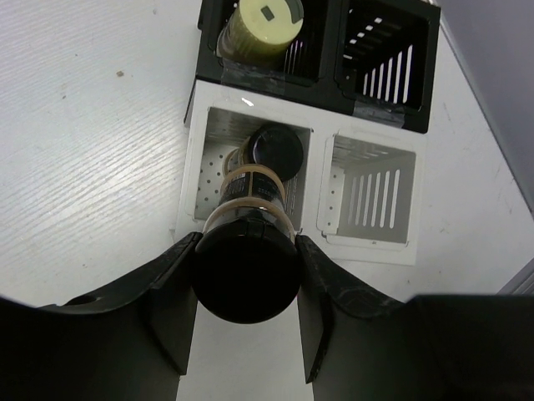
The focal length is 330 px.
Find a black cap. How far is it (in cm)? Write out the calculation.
Location: (275, 146)
Edge pixels: (254, 134), (301, 164)
Apparent size = √((301 - 254)² + (164 - 134)²) = 56 px
Actual size ≈ 3.9 cm
Depth = focal length · actual size / apparent size = 330 · 3.9 / 56 = 23.0 cm
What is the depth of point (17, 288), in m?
0.29
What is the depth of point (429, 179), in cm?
42.4
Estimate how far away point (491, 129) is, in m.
0.47
